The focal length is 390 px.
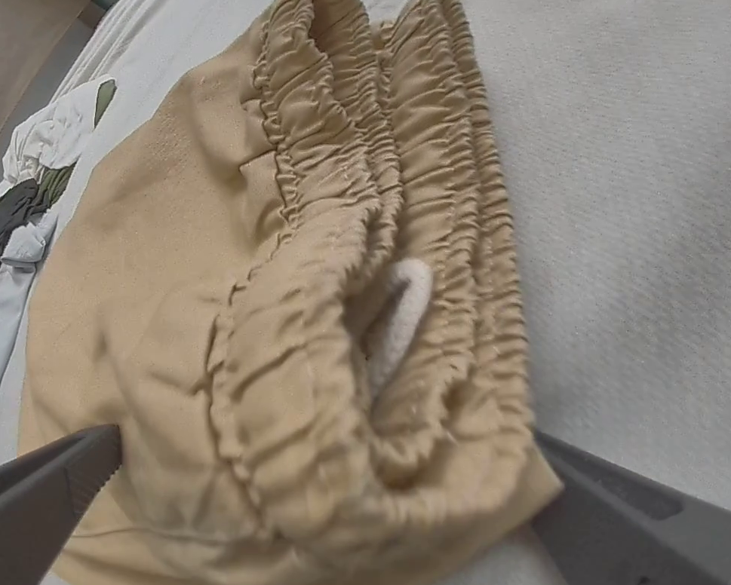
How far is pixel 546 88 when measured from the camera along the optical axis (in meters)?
0.10

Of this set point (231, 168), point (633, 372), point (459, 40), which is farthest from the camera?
point (231, 168)

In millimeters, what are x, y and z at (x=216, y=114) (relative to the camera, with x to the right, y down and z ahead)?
(-54, -65, 127)

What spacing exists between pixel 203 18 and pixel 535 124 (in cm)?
34.6

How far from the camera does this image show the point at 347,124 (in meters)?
0.10

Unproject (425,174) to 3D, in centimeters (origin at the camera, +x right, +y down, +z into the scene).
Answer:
(1.5, -2.8, 9.3)

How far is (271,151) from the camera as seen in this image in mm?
103

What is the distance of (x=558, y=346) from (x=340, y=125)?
0.07 meters

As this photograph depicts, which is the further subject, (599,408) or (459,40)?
(459,40)

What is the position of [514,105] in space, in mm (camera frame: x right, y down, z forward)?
(45, -53, 105)

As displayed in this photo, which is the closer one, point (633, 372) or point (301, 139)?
point (633, 372)

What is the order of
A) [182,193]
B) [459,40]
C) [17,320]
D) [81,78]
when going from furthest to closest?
[81,78], [17,320], [182,193], [459,40]

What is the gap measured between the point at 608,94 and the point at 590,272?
0.05 meters

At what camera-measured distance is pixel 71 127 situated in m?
0.39

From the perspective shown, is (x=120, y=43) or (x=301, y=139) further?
(x=120, y=43)

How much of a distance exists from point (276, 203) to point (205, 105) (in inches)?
2.75

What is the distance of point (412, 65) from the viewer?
100mm

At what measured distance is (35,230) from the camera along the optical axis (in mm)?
326

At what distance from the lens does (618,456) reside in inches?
2.78

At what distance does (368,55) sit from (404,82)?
14mm

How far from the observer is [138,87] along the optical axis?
0.33 meters

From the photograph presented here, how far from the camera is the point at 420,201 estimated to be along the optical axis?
91mm
